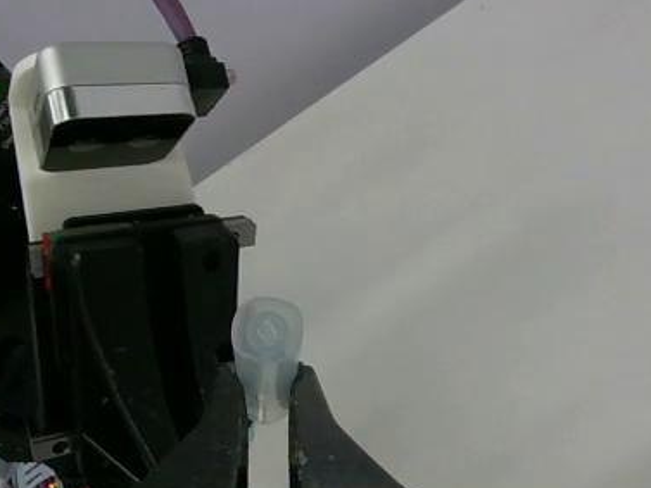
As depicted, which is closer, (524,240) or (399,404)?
(399,404)

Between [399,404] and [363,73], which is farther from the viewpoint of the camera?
[363,73]

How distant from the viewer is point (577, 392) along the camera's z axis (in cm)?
43.1

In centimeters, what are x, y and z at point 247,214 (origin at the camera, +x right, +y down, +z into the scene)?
(-7.8, -2.8, 67.2)

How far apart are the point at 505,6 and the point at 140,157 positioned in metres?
0.613

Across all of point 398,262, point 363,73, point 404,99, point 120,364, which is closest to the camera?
point 120,364

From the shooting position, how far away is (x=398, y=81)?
717mm

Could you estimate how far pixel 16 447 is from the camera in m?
0.440

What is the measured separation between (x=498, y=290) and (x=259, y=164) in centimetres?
31.5

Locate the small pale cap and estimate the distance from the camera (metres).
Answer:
[265,335], 0.128 metres

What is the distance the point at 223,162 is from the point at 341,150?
18.6 cm

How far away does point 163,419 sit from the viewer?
8.20 inches

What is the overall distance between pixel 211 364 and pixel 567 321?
0.317m

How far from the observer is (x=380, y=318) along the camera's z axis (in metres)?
0.527

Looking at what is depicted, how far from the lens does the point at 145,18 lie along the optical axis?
26.77 inches

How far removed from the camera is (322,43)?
0.787 meters

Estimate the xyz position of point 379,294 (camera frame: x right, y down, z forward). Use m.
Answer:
(0.042, 0.041, 0.544)

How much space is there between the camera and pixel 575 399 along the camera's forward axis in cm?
42.8
